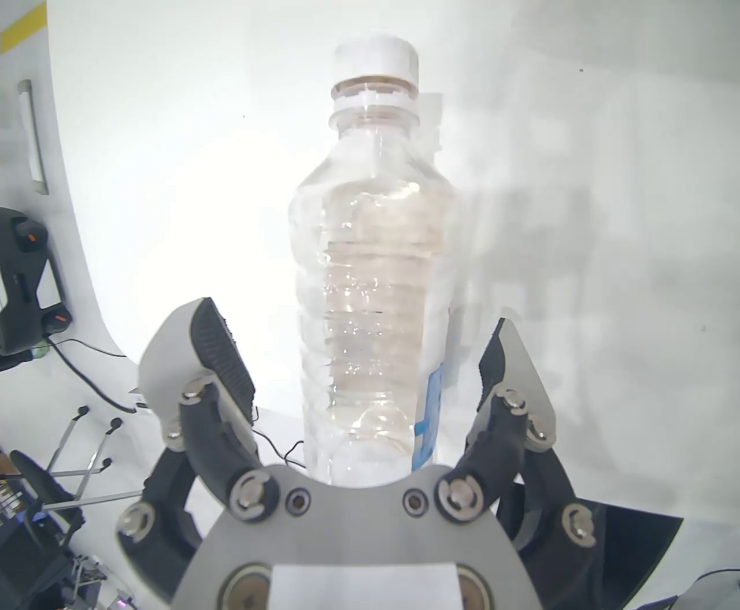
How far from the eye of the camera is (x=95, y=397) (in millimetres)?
1485

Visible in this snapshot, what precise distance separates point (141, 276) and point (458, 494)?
9.74 inches

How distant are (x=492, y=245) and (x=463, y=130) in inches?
2.00

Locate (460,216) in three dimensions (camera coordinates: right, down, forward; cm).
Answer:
(4.6, -4.2, 12.5)

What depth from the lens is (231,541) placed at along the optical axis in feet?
0.174

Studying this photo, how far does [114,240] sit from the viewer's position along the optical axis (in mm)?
202

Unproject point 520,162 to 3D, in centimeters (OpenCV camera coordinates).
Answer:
(6.7, -6.1, 11.2)

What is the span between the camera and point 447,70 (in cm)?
10.9

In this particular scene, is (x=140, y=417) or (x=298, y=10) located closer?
(x=298, y=10)

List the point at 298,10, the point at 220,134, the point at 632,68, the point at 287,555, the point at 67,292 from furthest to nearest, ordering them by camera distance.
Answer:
the point at 67,292, the point at 220,134, the point at 298,10, the point at 632,68, the point at 287,555

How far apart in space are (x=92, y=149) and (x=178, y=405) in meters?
0.223

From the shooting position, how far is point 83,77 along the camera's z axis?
163mm

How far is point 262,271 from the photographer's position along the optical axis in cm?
16.9

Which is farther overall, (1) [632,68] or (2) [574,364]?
(2) [574,364]

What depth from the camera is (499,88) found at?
10.6cm

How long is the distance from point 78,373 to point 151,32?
2060 millimetres

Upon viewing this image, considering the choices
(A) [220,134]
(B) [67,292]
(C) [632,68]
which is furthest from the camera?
(B) [67,292]

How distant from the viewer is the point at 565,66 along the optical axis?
0.096 meters

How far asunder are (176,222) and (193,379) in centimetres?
14.4

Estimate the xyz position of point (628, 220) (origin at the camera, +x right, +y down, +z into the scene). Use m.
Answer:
(0.110, -0.036, 0.106)

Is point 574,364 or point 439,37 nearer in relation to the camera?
point 439,37

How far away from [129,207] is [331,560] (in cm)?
24.0

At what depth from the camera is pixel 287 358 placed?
18.5 centimetres
